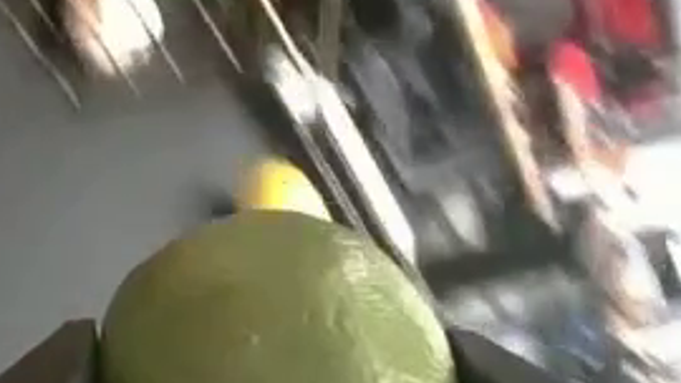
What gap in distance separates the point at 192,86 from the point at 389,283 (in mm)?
446

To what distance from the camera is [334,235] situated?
9.9 centimetres

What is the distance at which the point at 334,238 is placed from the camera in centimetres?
9.8

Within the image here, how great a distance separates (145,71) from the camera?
18.42 inches

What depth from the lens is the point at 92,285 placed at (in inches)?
14.26

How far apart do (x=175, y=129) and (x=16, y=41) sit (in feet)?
0.45

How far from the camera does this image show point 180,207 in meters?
0.46

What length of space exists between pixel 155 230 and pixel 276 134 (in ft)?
0.77

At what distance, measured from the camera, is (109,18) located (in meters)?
0.39

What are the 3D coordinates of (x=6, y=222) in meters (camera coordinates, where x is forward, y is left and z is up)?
(0.317, 0.137, -0.013)

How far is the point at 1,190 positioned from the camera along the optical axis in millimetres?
320

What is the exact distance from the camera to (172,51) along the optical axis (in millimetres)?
509

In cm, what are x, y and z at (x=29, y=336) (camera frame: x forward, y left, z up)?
(31.1, 12.6, -5.9)

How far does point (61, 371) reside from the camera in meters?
0.08

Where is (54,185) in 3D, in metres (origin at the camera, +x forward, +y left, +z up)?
(0.356, 0.131, 0.003)
